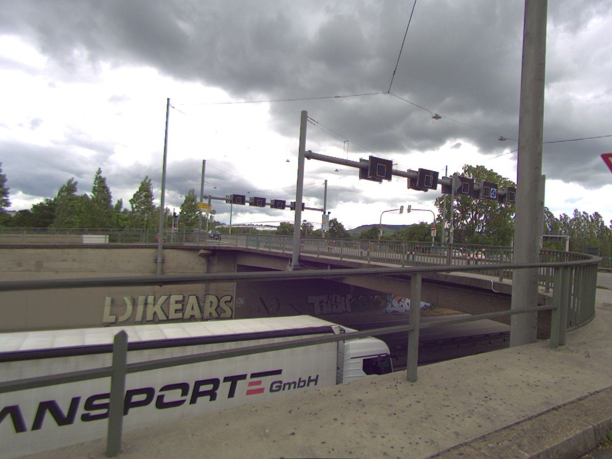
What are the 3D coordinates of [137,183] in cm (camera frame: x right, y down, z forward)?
(-1837, -484, 4192)

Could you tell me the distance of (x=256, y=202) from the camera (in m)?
54.2

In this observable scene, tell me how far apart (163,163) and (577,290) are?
31.2 meters

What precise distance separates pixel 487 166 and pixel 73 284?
75.9m

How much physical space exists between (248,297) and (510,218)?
31779mm

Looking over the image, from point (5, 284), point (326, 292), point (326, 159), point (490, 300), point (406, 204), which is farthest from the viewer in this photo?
point (406, 204)

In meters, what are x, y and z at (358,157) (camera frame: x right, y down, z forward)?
(3.40, -4.43, 23.87)

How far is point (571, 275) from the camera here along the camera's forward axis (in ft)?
16.2

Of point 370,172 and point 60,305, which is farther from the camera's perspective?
point 60,305

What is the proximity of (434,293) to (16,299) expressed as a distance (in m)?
28.5

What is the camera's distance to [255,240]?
27.1m

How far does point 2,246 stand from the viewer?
27.0 metres

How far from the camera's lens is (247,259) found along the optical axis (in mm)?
31764

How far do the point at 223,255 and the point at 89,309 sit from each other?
1097cm

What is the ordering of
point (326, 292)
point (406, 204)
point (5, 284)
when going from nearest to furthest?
1. point (5, 284)
2. point (326, 292)
3. point (406, 204)

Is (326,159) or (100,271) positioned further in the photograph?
(100,271)

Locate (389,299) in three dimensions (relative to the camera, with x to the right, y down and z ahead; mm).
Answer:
(9898, 7896, 44095)

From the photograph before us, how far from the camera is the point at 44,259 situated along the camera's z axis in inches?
1103

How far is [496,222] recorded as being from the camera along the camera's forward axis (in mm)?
74337

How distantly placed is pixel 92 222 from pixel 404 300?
125 ft

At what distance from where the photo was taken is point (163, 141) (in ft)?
104

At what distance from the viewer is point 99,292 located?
2962cm
